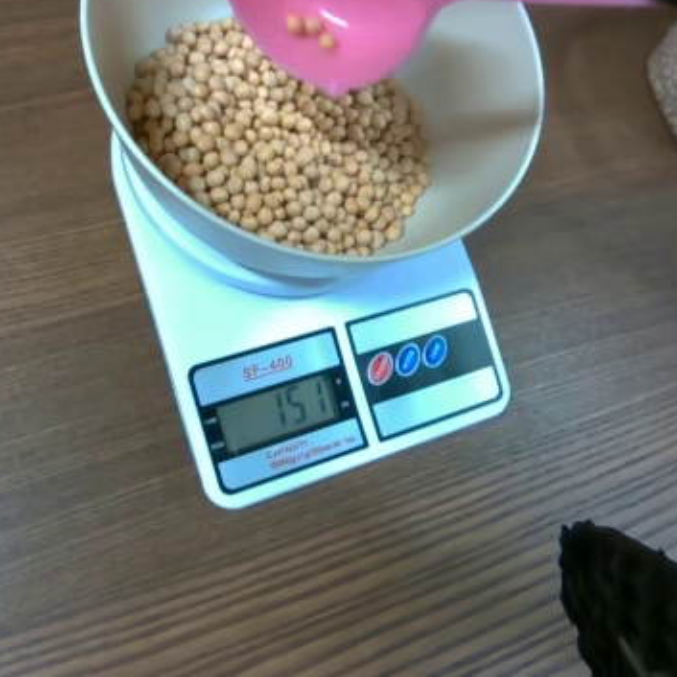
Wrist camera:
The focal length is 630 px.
Does the hand have to go higher or lower in its camera image to point at the pink scoop @ (374, 16)?
(1) down
(2) up
Answer: 2
up or down in the cam view to aim at the white bowl @ (472, 71)
(1) up
(2) down
Answer: 1
How far should I advance the hand so its fingertips are level with the pink scoop @ (374, 16)?
(1) 0.150 m
(2) 0.231 m
Answer: 1
Check the distance from my fingertips to the display @ (280, 411).
(1) 0.279 m
(2) 0.172 m
Answer: 2
If I wanted my jaws lined up with the scale @ (332, 371), how far would I slide sideways?
Answer: 0.019 m to the right
If the hand keeps moving straight where it points, how far until the fingertips are level with the scale @ (332, 371)?
(1) 0.047 m
(2) 0.025 m
(3) 0.089 m
(4) 0.169 m
Answer: 4
lateral delta fingertips to the white bowl @ (472, 71)
(1) 0.078 m to the right
(2) 0.078 m to the left
Answer: 1
